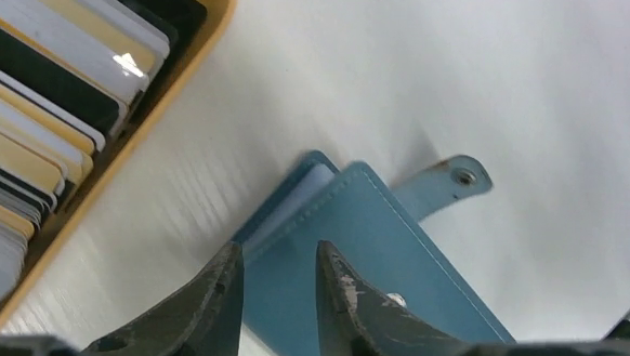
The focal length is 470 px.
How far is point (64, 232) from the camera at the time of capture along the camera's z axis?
128 millimetres

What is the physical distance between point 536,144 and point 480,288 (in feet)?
0.293

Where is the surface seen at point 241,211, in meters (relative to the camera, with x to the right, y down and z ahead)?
(-0.031, 0.014, 0.194)

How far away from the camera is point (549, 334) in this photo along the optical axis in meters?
0.266

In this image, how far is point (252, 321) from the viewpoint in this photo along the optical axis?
17.8 centimetres

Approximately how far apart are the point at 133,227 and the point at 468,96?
0.180m

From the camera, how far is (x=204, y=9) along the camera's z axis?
181 millimetres

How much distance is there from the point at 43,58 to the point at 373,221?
12.3 centimetres

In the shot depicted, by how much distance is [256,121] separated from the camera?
0.657ft

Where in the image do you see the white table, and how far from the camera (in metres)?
(576, 63), 0.292 metres

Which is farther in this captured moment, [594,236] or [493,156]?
[594,236]

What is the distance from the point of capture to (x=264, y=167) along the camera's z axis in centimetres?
20.0

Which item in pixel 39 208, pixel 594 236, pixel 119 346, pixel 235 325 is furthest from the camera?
pixel 594 236

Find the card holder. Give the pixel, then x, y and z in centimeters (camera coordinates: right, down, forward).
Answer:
[383, 238], at (2.5, 2.2, 17.4)

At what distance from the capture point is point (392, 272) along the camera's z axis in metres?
0.177

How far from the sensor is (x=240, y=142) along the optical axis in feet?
0.644

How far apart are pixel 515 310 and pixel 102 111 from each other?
22.7 cm

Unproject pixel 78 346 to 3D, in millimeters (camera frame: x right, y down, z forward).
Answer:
(-87, 62, 163)

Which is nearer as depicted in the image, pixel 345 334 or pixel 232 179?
pixel 345 334
